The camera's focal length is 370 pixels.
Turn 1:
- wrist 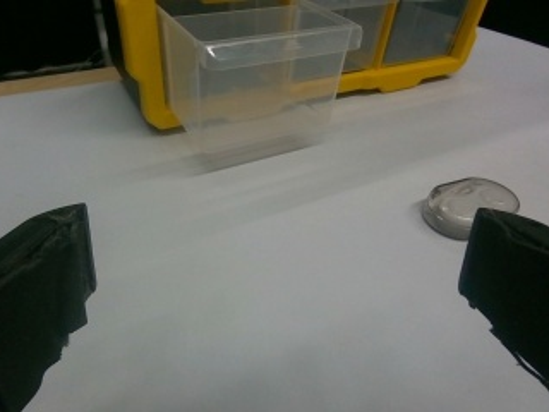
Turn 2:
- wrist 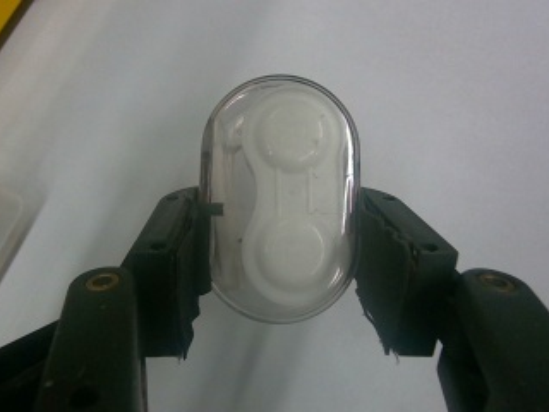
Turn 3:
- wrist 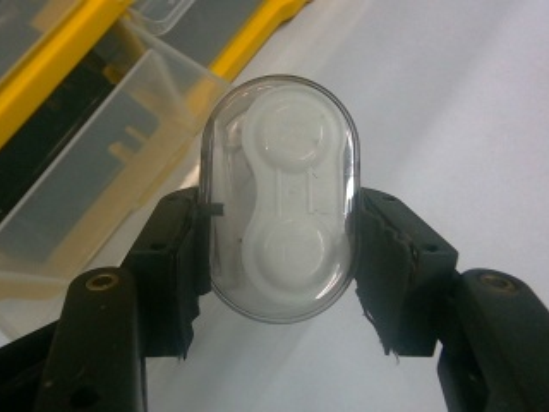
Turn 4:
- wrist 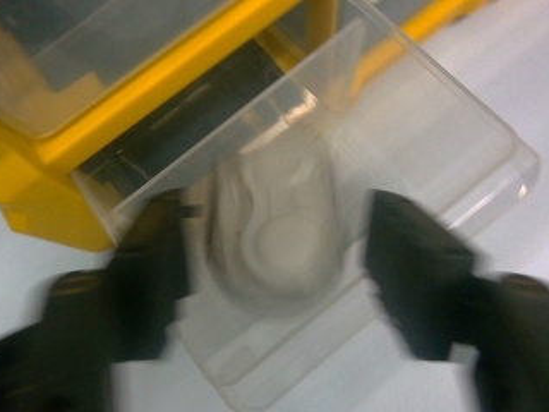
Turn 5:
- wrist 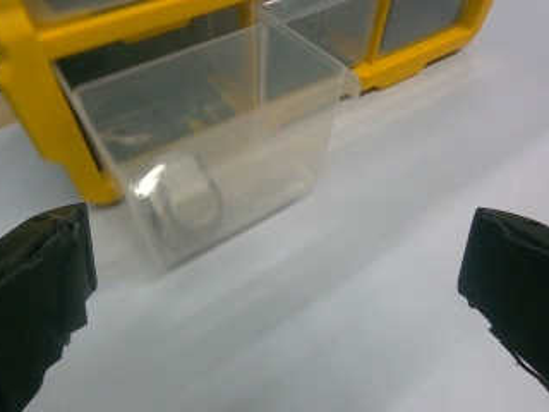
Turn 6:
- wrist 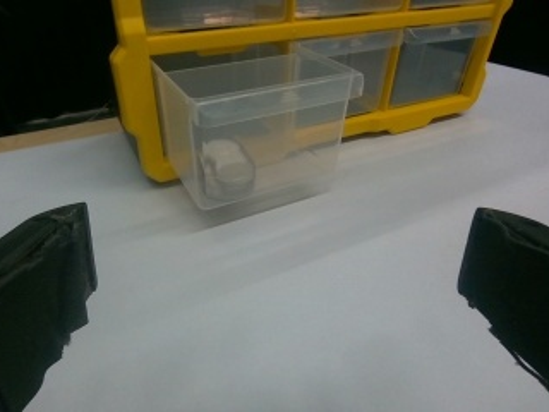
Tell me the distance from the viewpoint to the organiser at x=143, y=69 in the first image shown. About 27.9 centimetres.
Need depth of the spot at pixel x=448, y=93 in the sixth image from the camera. Maybe 44.6 centimetres.
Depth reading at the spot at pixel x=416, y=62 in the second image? Approximately 19.1 centimetres.
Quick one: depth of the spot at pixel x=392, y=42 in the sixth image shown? About 35.7 centimetres.
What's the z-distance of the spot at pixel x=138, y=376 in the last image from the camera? Roughly 18.2 centimetres from the viewpoint.
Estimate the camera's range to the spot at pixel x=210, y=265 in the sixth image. 24.8 centimetres, roughly.
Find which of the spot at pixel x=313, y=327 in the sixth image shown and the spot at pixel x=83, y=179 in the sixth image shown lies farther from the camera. It would be the spot at pixel x=83, y=179 in the sixth image shown.
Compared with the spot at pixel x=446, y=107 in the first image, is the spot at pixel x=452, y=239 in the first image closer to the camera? Yes
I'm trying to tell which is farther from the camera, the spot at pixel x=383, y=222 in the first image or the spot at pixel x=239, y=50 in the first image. The spot at pixel x=383, y=222 in the first image is deeper.
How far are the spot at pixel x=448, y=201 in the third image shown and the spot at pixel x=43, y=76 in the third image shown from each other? Looks like 21.8 centimetres.
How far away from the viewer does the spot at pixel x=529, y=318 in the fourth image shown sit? I'd estimate 5.9 centimetres.
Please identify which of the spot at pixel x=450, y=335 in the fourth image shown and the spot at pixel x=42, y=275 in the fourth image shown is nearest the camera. Should be the spot at pixel x=450, y=335 in the fourth image shown.
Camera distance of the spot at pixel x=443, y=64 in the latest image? The camera is 42.0 centimetres from the spot at pixel x=443, y=64 in the latest image.
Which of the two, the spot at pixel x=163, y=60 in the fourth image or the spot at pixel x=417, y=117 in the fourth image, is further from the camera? My answer is the spot at pixel x=417, y=117 in the fourth image.
